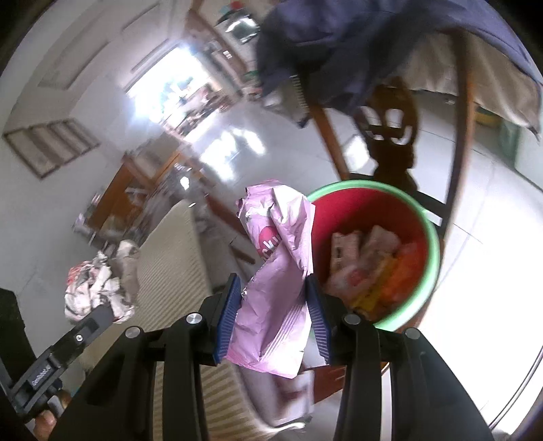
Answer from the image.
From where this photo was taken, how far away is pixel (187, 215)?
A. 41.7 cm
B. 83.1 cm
A
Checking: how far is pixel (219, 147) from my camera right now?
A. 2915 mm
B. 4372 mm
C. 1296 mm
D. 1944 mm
A
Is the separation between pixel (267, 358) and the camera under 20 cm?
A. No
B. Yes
B
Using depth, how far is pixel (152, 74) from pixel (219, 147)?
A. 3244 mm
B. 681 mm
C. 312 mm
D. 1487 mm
A
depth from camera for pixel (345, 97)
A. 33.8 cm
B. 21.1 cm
A
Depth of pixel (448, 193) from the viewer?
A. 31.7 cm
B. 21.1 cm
A
